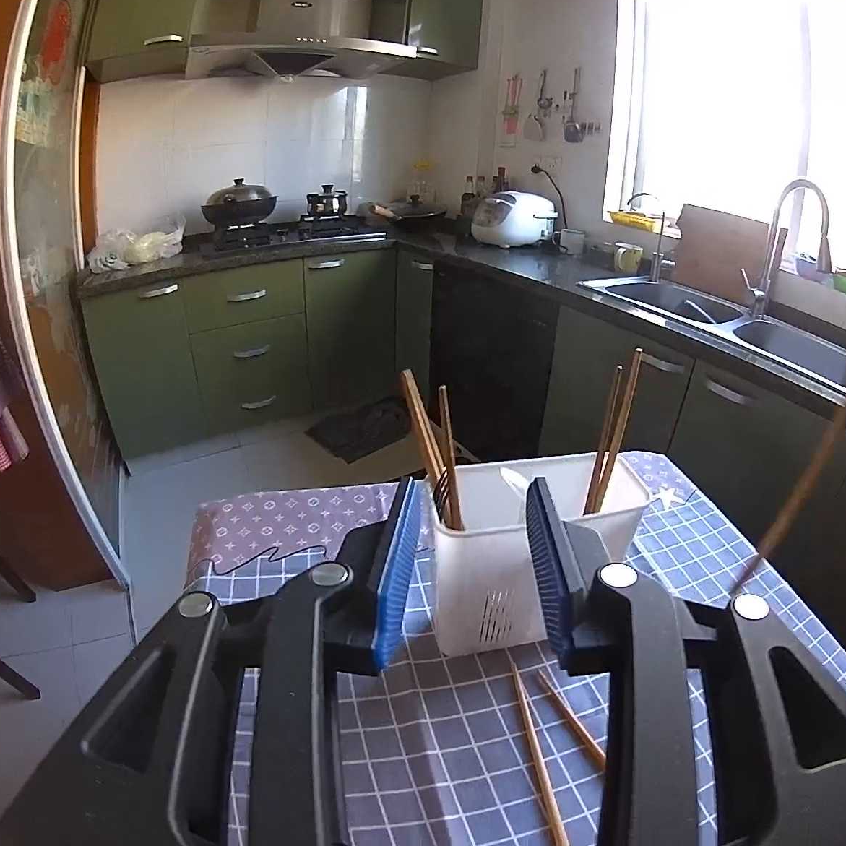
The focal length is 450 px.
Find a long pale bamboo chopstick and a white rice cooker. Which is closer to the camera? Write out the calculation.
Long pale bamboo chopstick: at (581, 732), depth: about 25.0 cm
White rice cooker: at (509, 217), depth: about 157.4 cm
Compare the depths: 25.0 < 157.4
Closer: long pale bamboo chopstick
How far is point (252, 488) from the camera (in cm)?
149.6
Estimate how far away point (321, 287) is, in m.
1.647
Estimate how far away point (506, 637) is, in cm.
31.5
